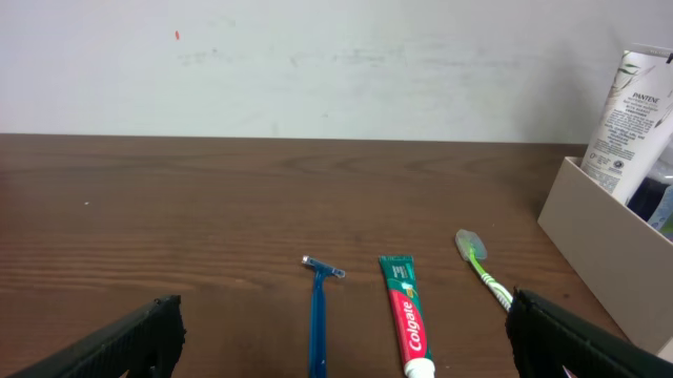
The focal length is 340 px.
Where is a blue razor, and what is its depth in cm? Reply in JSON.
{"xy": [323, 269], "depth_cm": 33.9}
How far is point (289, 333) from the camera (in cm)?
27.9
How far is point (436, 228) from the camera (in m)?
0.410
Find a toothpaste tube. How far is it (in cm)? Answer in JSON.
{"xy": [395, 264], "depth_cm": 34.1}
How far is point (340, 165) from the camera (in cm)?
54.0
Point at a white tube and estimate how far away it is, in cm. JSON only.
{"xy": [634, 130], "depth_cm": 31.1}
